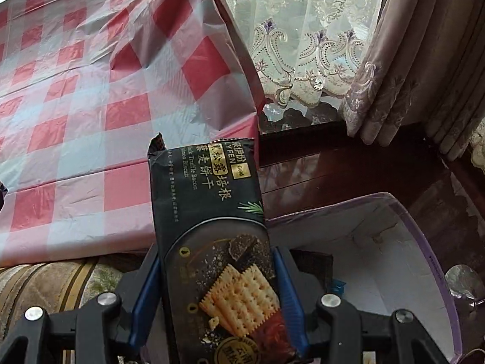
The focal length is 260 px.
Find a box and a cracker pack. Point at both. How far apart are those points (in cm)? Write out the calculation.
Box: pixel (386, 263), depth ~ 29.4 cm
Cracker pack: pixel (224, 324), depth ~ 9.4 cm
Gap across the image ~ 23.4 cm
Depth gap = 29.4 - 9.4 = 20.0 cm
Total distance = sqrt(gap across the image**2 + depth gap**2) = sqrt(23.4**2 + 20.0**2) = 30.8 cm
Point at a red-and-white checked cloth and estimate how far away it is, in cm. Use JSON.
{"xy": [51, 93], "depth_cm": 32.9}
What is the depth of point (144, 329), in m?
0.075
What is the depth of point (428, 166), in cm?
118.0
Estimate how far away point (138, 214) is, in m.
0.214
